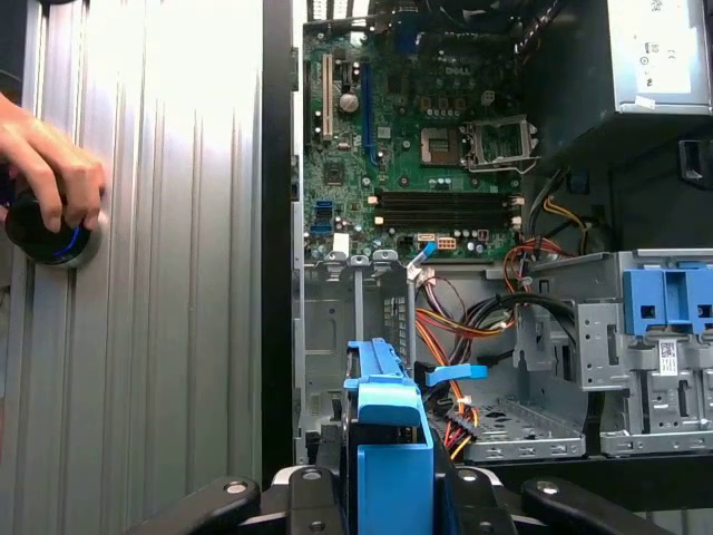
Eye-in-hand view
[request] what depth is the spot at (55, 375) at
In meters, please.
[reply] 0.426 meters
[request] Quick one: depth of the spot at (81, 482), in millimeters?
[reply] 421 millimeters
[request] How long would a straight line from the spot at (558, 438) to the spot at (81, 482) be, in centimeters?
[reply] 43.4 centimeters
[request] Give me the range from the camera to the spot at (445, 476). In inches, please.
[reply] 4.5 inches
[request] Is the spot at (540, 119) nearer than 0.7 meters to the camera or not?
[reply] Yes
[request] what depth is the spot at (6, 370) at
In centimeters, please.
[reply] 42.9 centimeters
